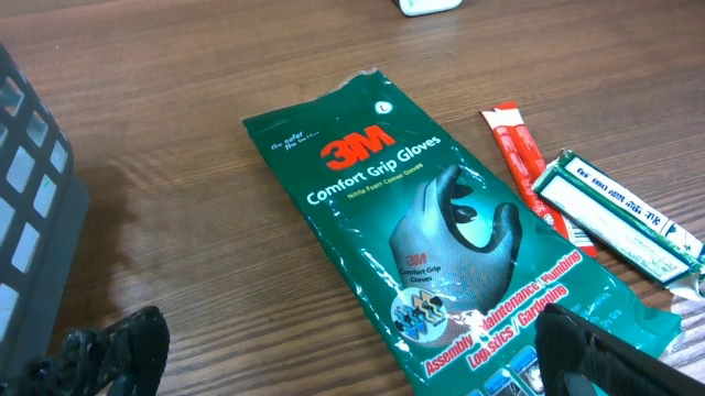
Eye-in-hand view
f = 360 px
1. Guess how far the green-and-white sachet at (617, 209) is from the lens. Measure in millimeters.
218mm
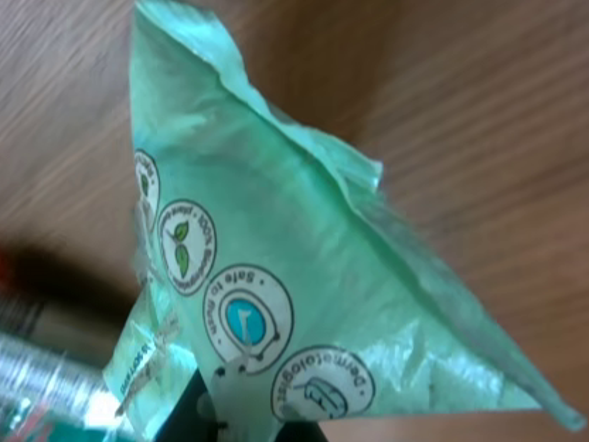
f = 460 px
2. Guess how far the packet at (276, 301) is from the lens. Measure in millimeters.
70mm
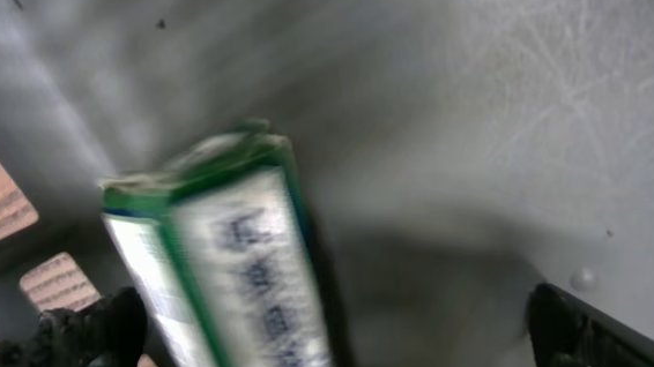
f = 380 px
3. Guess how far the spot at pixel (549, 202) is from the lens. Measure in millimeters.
88mm
